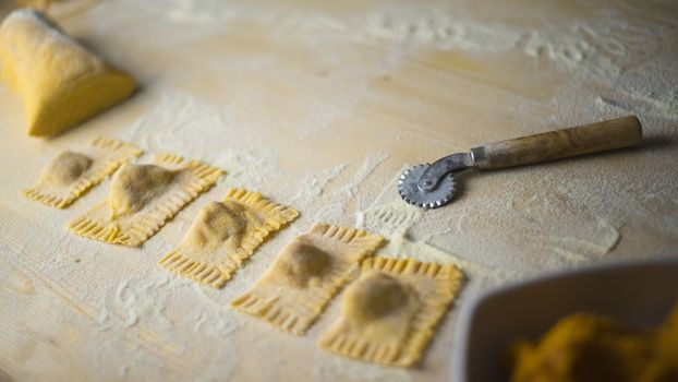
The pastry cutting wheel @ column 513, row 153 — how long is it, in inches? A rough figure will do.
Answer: 5 in
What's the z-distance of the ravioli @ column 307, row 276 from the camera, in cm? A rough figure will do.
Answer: 44 cm
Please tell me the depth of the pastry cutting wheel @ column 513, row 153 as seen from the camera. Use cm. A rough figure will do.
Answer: 47 cm
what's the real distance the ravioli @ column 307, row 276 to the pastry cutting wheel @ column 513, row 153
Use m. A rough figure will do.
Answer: 0.12 m
